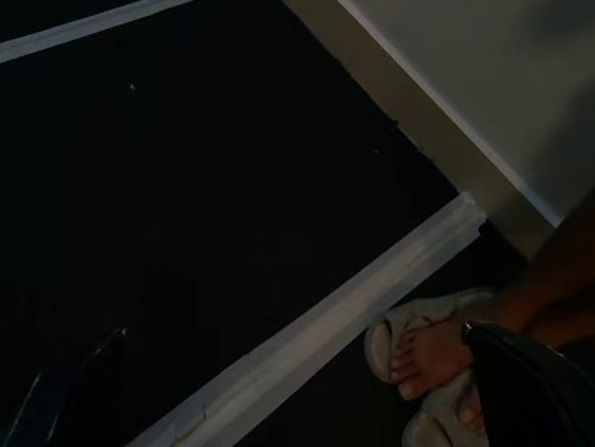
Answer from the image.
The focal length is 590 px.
[request] Report the depth value at point [149, 0]. [mm] Just the number.
[reply] 1112
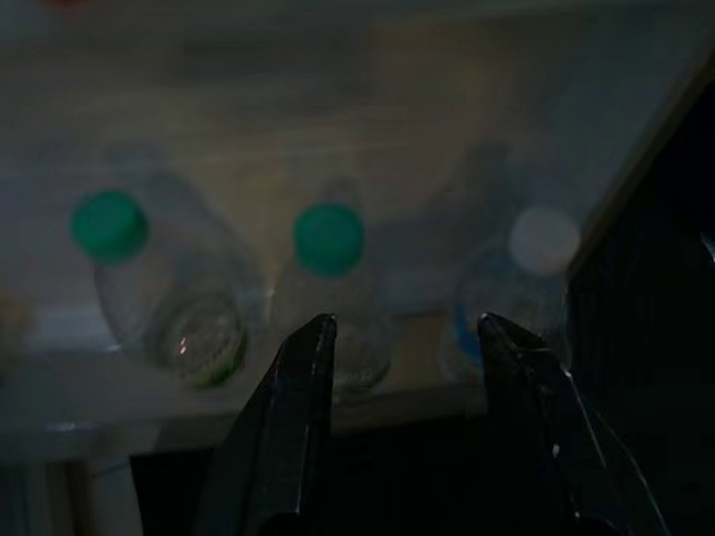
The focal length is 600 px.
[request] Report the depth value at point [626, 466]. [mm] Just the number.
[reply] 72
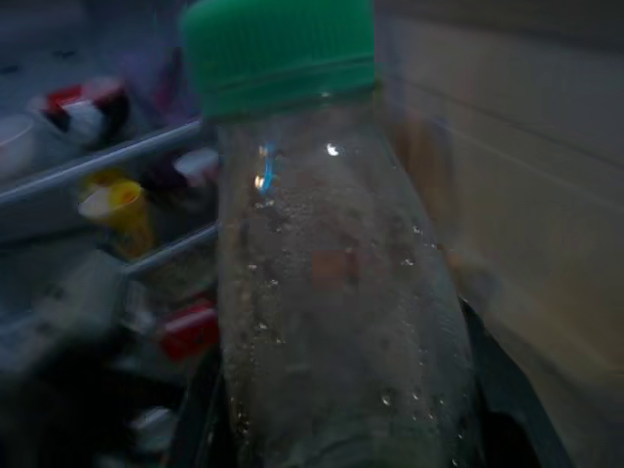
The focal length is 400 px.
[request] Report the depth value at point [275, 57]. [mm] Just the number.
[reply] 60
